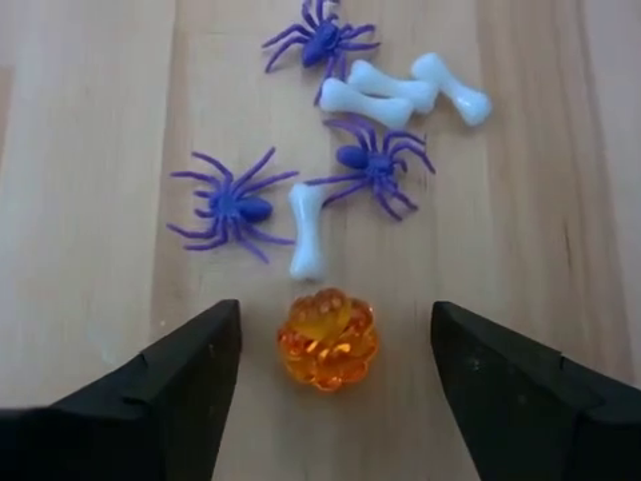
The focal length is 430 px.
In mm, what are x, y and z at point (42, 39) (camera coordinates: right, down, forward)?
(-80, -57, 119)

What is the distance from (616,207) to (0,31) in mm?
180

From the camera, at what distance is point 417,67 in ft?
0.403

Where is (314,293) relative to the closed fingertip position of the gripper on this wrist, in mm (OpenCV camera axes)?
(-6, -7, 2)

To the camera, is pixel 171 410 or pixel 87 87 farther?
pixel 87 87

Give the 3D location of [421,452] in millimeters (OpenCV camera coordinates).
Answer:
(25, 52, 106)

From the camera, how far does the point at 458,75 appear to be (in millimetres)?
127

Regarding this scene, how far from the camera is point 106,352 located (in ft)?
0.344

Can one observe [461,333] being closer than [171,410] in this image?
No

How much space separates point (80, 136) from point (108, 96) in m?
0.014

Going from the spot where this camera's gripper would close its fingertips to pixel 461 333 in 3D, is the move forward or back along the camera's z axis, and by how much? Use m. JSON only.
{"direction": "back", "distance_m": 0.019}

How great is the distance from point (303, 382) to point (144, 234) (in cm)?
5.6

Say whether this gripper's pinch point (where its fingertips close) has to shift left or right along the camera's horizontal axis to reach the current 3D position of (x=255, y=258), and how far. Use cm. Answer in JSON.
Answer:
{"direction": "left", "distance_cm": 2.1}

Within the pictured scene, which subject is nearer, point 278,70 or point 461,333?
point 461,333

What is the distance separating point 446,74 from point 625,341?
3.37 inches

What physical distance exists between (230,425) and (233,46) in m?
0.103

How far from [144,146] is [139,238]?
0.026m

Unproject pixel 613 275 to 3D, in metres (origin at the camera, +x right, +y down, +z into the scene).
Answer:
(0.078, 0.010, 0.119)

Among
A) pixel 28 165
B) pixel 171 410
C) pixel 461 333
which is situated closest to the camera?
pixel 171 410

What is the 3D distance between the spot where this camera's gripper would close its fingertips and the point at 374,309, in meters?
0.010

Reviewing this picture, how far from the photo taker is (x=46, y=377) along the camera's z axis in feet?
0.336

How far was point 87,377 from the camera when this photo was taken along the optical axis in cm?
10.3

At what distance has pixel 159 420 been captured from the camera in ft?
0.190

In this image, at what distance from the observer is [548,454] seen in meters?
0.066

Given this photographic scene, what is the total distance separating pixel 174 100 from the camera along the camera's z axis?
0.389 feet

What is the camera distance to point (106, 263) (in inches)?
4.28

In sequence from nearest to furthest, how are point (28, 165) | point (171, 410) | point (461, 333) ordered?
point (171, 410) → point (461, 333) → point (28, 165)
